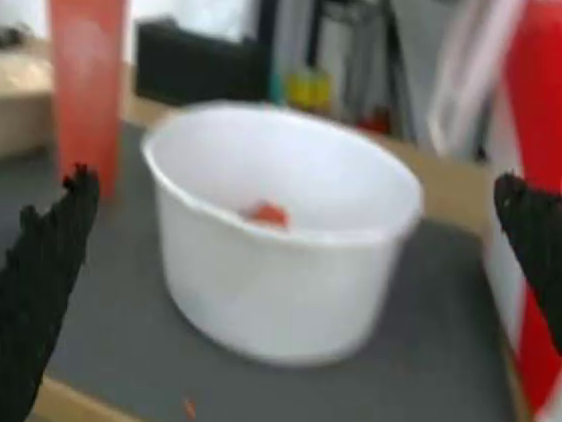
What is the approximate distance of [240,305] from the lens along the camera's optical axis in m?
0.345

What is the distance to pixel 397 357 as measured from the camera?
1.323ft

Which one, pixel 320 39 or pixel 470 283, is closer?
pixel 470 283

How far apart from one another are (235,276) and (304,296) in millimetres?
48

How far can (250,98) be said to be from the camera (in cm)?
81.7

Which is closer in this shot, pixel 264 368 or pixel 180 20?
pixel 264 368

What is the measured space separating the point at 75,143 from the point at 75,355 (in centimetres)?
20.2

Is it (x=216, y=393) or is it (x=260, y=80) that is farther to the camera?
(x=260, y=80)

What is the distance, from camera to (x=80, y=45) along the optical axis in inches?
17.58

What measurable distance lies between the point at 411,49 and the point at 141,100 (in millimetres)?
2469

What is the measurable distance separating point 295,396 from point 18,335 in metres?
0.282

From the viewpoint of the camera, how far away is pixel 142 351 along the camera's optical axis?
354 millimetres

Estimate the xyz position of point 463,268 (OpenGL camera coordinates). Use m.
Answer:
(0.197, -0.046, -0.539)

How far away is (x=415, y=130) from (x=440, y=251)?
2.602 meters

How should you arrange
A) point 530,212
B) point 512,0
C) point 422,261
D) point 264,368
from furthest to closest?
point 422,261 > point 264,368 > point 512,0 > point 530,212

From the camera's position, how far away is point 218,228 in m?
0.324

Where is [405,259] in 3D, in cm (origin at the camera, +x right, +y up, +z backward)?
(13.3, -3.8, -53.3)

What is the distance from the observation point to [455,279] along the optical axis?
517 mm

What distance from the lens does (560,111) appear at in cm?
30.9

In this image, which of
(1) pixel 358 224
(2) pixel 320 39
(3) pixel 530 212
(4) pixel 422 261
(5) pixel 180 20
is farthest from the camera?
(2) pixel 320 39

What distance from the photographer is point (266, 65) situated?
0.877 metres

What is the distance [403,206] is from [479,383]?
0.395 feet

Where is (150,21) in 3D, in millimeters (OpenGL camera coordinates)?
(-220, 238, -796)
